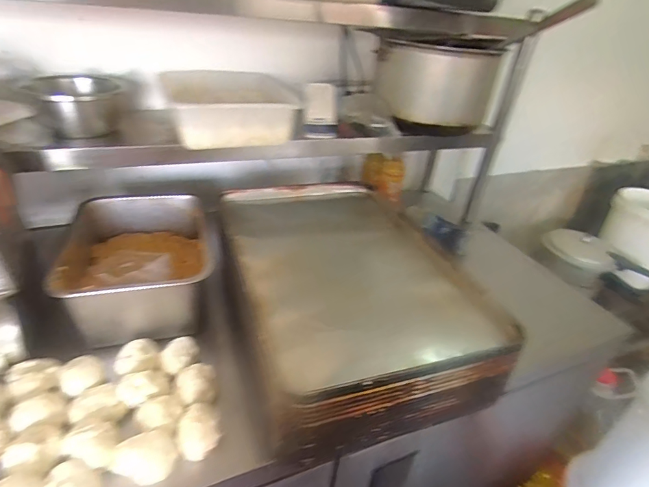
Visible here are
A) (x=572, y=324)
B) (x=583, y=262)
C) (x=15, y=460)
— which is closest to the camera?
(x=15, y=460)

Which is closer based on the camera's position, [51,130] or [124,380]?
[124,380]

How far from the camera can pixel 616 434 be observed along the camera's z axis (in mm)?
1034

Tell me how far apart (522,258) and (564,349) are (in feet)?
1.02

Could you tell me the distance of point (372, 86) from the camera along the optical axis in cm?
108.2

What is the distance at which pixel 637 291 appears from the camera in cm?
168.9

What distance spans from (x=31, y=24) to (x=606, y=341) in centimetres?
165.5

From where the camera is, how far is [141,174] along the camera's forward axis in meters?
1.15

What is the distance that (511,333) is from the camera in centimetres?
64.4

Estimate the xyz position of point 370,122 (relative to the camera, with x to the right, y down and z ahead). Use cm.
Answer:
(10.9, -28.9, 96.1)

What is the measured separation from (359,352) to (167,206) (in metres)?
0.55

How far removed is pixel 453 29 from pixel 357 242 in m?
0.65

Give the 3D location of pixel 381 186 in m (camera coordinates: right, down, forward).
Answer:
(0.170, -0.172, 1.206)

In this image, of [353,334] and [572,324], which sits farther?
[572,324]

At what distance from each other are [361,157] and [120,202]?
2.398 ft

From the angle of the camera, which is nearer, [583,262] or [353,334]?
[353,334]

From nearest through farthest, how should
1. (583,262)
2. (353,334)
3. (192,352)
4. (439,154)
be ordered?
(192,352)
(353,334)
(439,154)
(583,262)

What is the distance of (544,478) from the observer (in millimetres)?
1036

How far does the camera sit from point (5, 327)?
636mm

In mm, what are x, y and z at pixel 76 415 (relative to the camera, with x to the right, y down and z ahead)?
(-366, 254, 592)

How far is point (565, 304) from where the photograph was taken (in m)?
1.12

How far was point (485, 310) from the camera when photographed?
27.91 inches

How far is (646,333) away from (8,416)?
232.3 cm
